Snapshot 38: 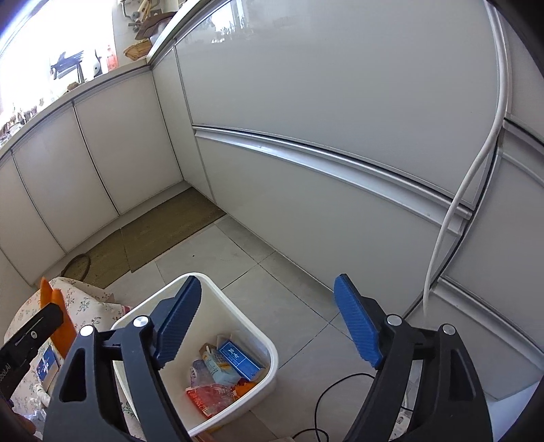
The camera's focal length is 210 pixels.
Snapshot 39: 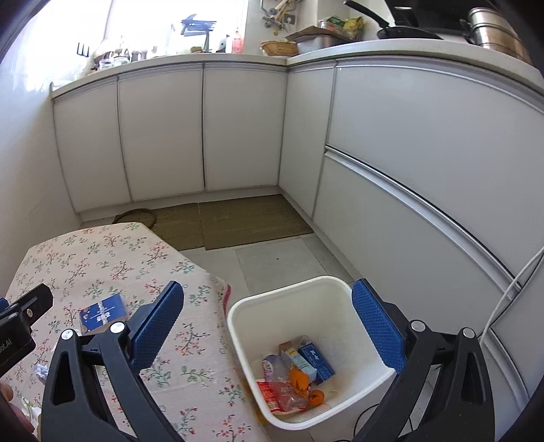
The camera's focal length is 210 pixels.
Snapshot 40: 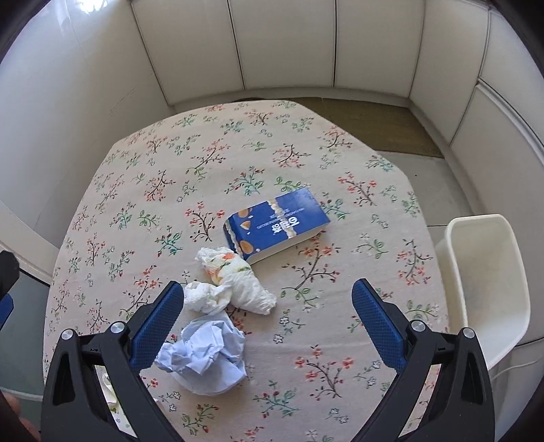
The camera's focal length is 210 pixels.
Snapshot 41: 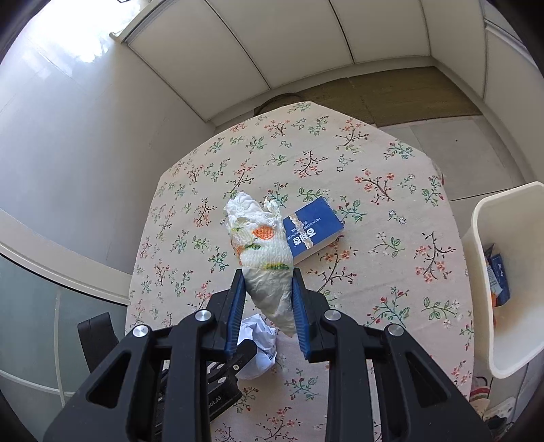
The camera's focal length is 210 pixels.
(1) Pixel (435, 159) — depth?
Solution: It's 439 mm away.
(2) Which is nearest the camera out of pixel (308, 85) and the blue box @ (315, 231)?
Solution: The blue box @ (315, 231) is nearer the lens.
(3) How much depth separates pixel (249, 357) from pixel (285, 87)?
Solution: Just about 653 mm.
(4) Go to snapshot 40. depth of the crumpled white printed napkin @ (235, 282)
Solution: Depth: 177 mm.
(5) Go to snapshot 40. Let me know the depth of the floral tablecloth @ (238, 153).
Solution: I'd say 295 mm.
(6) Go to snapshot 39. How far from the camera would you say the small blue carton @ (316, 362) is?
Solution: Its depth is about 404 mm.
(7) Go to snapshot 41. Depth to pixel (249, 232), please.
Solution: It's roughly 118 mm from the lens.
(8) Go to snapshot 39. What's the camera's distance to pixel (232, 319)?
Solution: Around 291 mm.
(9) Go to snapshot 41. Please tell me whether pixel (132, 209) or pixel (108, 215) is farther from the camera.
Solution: Pixel (132, 209) is further.
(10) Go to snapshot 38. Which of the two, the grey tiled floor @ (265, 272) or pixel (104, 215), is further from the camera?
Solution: The more distant is pixel (104, 215).
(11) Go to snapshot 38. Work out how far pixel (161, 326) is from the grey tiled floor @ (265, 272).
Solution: Best guess: 584 mm.
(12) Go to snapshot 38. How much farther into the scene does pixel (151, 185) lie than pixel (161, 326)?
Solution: Estimated 877 mm.
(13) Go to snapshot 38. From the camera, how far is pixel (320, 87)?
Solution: About 224 mm.
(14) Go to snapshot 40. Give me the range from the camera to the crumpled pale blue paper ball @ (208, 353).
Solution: Roughly 124 mm.
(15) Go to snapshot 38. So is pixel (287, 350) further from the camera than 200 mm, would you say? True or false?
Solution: True
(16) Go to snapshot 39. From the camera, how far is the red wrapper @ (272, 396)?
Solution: It's 329 mm away.
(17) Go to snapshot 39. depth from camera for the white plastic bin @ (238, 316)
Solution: It's 313 mm away.
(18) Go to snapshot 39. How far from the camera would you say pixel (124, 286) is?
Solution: Its depth is about 314 mm.
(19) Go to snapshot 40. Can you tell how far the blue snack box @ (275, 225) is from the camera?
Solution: About 214 mm.
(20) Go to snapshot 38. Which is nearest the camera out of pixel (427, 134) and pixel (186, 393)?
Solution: Pixel (427, 134), by the look of it.
